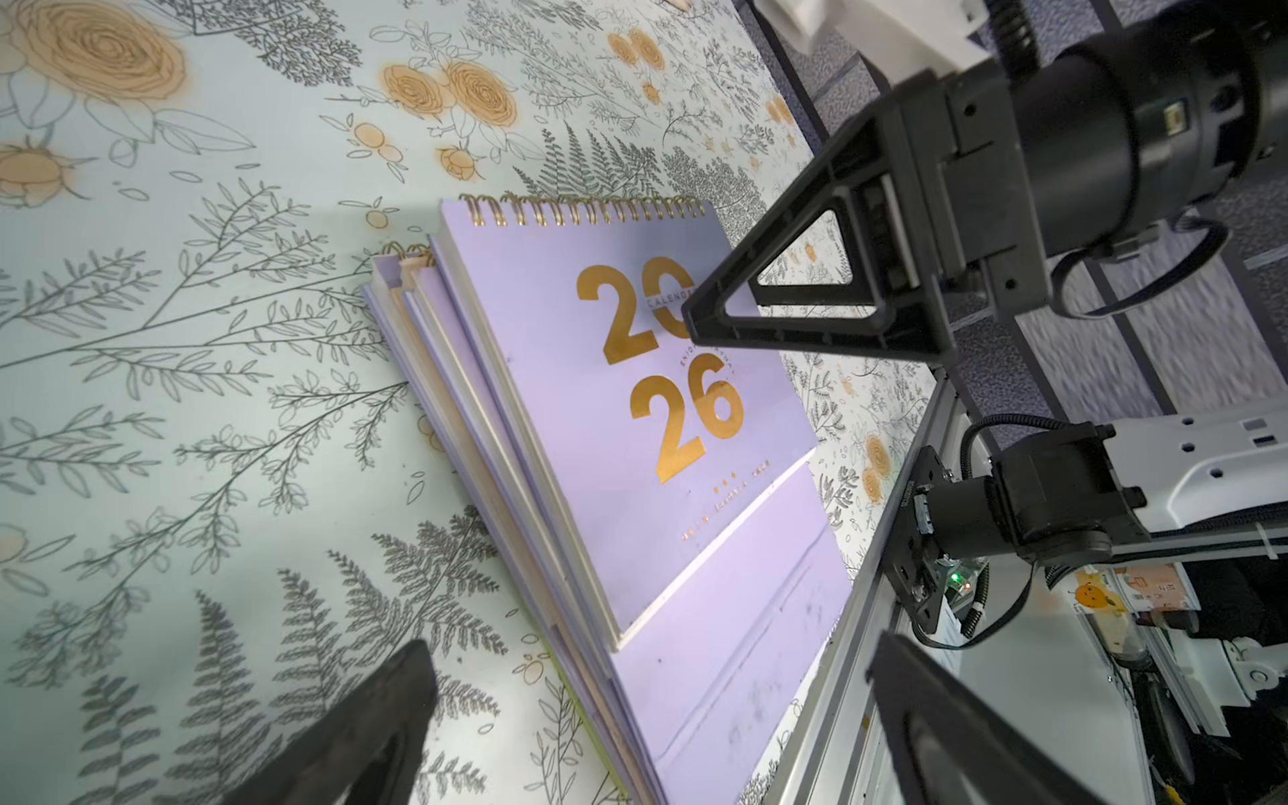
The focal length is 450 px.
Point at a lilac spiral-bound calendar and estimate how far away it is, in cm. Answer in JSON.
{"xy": [628, 443], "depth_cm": 15.7}
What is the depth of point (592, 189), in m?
0.29
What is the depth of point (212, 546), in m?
0.13
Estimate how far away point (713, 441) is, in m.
0.19
